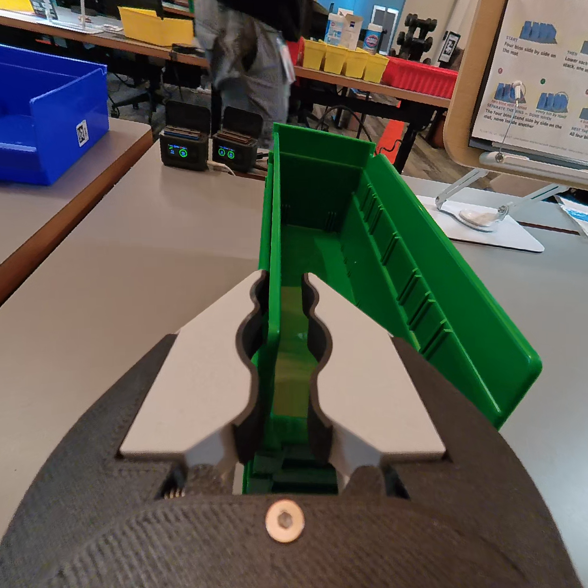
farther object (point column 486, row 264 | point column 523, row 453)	Point column 486, row 264
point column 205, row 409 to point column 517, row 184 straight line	320.9 cm
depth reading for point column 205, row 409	7.1 cm
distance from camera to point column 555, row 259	57.9 cm
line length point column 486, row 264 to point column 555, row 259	17.5 cm
